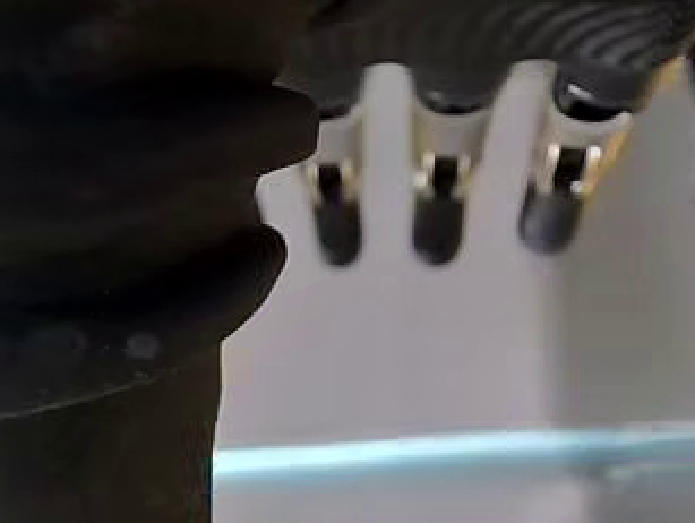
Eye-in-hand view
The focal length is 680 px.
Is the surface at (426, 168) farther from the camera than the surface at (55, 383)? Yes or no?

Yes.

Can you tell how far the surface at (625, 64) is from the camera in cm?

10.4 cm.

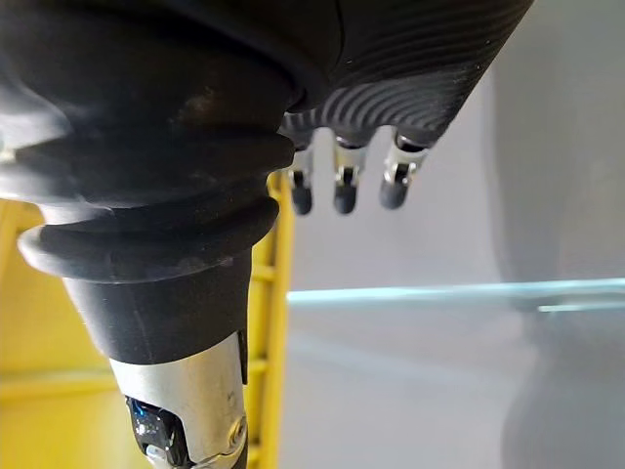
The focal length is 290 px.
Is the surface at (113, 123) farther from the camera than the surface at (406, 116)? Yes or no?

No.

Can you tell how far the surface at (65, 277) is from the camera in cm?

6.3 cm.

